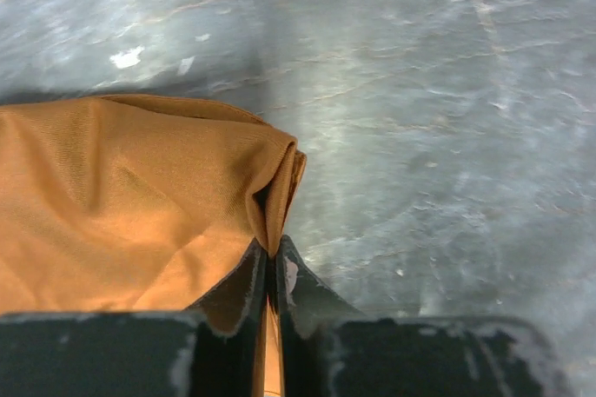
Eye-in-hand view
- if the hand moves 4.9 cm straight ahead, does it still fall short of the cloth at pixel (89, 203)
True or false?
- false
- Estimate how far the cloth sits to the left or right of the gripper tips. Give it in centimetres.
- left 8.0 cm
